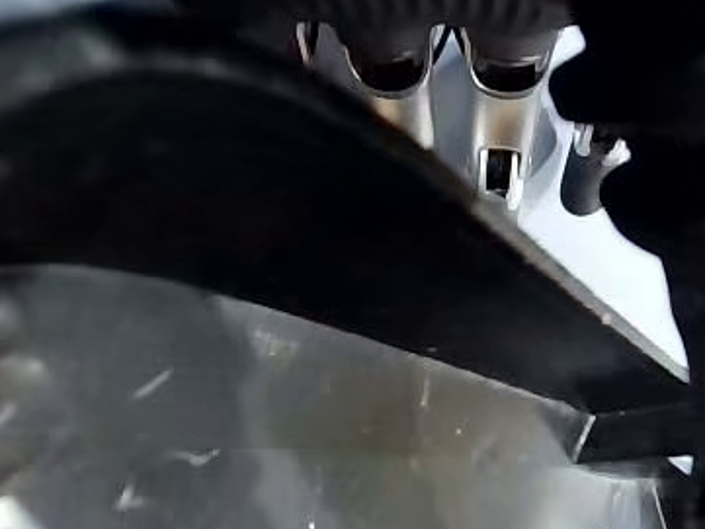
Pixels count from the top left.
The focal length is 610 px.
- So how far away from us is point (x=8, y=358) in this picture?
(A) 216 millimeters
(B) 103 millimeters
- (B) 103 millimeters
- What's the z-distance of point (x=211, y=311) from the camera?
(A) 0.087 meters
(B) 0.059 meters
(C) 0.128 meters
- (C) 0.128 meters
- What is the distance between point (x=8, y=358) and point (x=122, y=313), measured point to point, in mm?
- 20 millimeters
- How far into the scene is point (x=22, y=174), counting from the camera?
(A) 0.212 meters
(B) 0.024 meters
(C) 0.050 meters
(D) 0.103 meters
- (D) 0.103 meters
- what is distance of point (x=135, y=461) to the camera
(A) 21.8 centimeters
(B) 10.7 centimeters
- (B) 10.7 centimeters
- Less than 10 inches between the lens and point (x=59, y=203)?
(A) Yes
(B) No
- (A) Yes
